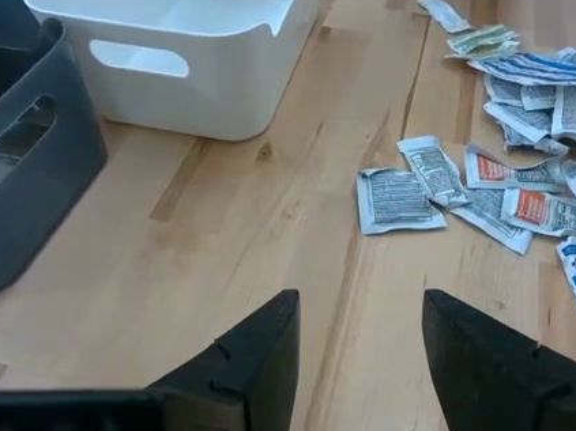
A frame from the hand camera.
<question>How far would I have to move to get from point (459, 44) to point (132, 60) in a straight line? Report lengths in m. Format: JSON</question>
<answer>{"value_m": 0.25}</answer>
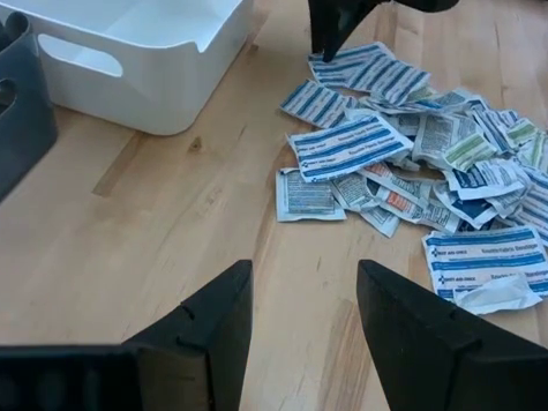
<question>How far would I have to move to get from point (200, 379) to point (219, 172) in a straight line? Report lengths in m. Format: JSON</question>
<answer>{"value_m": 0.22}</answer>
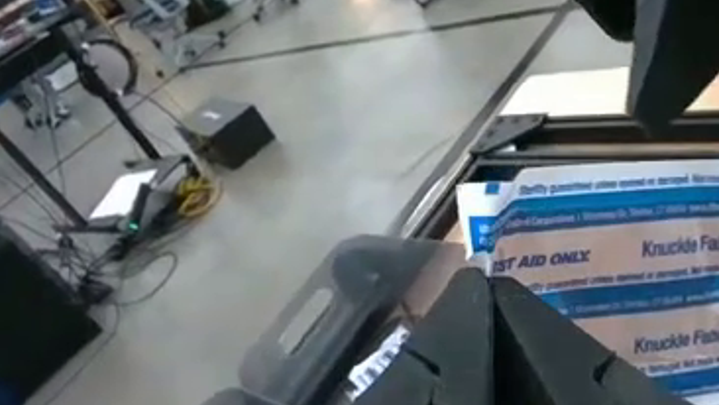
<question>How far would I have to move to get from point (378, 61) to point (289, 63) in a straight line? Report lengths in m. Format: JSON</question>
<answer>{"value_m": 0.75}</answer>
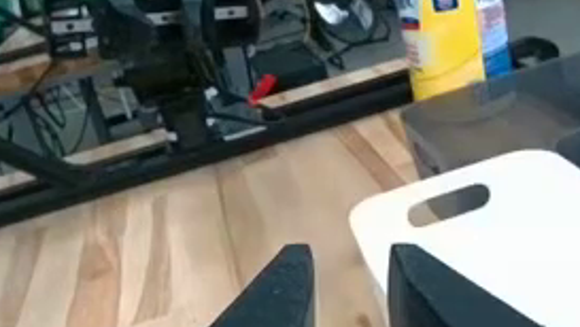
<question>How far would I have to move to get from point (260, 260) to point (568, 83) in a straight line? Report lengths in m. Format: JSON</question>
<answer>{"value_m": 0.31}</answer>
